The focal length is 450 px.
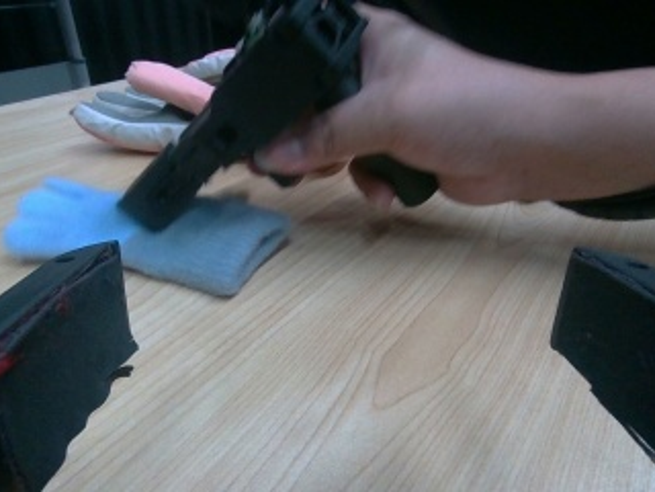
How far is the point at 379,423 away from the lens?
0.149 m

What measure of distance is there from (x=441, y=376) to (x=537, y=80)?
0.121 meters

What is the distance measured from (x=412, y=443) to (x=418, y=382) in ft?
0.084

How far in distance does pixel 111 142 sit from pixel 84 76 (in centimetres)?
138.9

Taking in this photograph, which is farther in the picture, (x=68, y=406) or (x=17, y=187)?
(x=17, y=187)

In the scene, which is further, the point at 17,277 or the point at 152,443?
the point at 17,277

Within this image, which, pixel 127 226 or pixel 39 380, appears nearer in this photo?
pixel 39 380

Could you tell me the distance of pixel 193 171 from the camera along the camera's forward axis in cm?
19.1

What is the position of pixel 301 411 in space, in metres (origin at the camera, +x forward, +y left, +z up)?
(0.152, 0.009, -0.056)

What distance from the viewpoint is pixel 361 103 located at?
0.610 feet

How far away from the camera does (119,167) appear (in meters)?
0.312

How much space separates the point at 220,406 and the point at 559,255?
0.618 feet

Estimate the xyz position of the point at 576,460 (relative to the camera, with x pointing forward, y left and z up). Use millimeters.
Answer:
(143, -77, -67)

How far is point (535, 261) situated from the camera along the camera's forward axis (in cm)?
23.4

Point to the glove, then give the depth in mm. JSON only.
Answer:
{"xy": [195, 247], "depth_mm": 210}

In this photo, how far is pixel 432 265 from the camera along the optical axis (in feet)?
0.743

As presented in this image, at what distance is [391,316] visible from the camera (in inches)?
7.64

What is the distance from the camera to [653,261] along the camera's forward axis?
0.783ft
